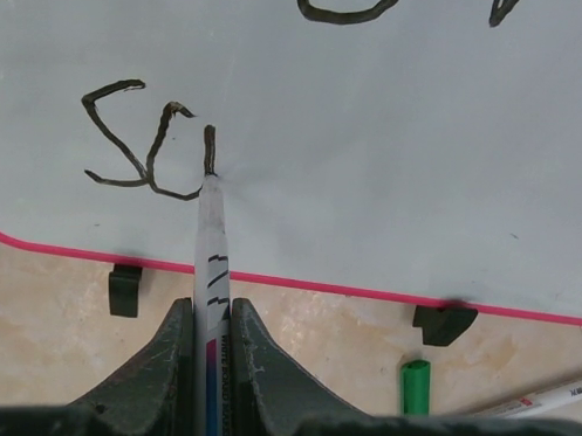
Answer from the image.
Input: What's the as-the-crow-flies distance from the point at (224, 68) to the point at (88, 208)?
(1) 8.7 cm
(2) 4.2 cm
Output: 1
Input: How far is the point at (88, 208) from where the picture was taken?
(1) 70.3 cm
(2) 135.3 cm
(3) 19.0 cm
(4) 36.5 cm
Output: 3
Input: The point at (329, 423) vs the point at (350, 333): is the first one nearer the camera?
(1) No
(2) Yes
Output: 2
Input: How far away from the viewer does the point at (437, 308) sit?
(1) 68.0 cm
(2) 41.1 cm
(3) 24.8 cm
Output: 3
